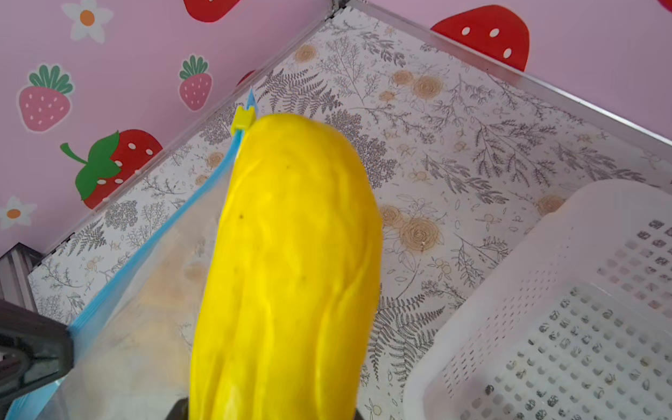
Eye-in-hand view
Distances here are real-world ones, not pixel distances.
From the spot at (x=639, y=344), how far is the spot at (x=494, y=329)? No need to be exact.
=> 14 cm.
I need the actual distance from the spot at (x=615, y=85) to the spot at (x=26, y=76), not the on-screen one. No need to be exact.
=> 74 cm.
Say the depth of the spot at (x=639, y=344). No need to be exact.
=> 39 cm.
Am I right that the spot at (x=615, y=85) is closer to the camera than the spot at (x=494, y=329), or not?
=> No.
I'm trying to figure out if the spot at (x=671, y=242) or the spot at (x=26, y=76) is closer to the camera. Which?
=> The spot at (x=671, y=242).
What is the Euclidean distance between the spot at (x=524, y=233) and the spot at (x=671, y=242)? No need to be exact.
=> 11 cm.
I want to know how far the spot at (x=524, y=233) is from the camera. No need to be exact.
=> 45 cm.
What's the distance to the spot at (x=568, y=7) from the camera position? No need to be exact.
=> 48 cm.
